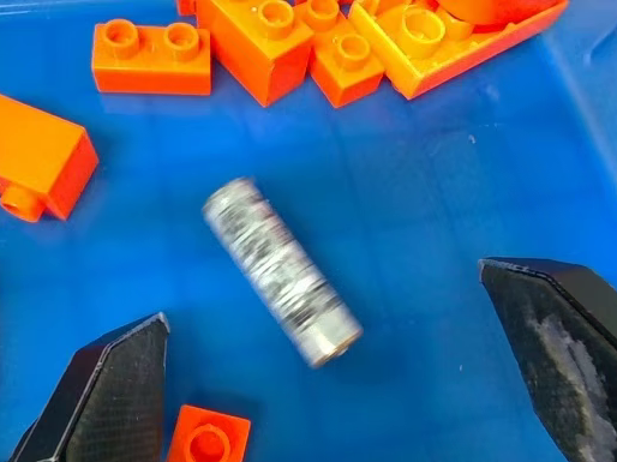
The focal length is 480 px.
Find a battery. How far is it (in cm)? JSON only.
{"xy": [280, 271], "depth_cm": 11.5}
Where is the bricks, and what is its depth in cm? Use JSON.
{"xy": [10, 149], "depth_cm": 11.2}
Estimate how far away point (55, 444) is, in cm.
6.2
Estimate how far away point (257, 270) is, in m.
0.116
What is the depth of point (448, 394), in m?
0.122
